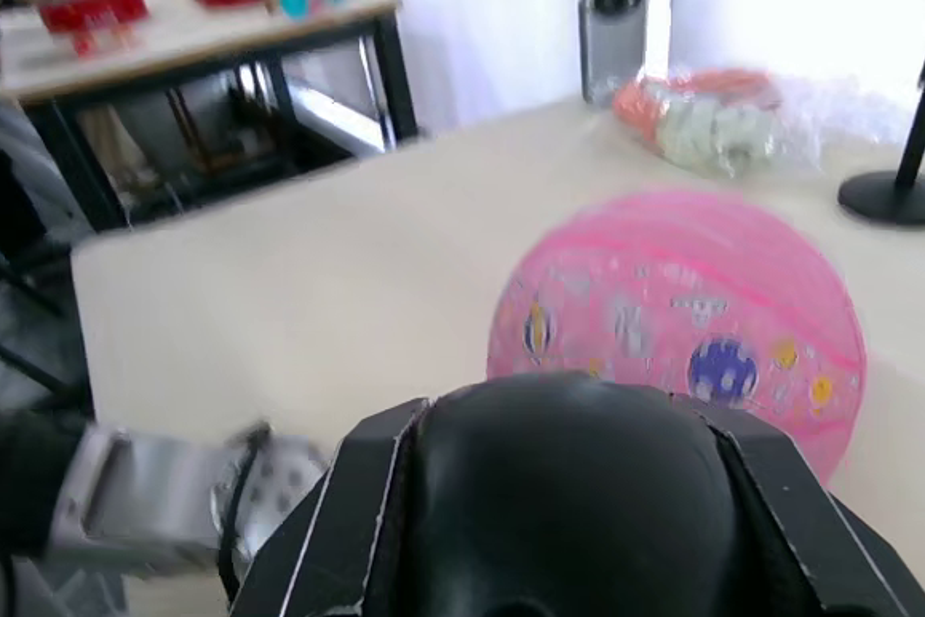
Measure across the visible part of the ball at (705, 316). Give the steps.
Real span ≈ 15.2 cm
Endpoints: (525, 260), (865, 366)
Span in pixels = √((865 - 525)² + (366 - 260)²) = 356 px
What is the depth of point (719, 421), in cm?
7.7
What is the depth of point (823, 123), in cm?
59.6
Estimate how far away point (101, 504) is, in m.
0.258
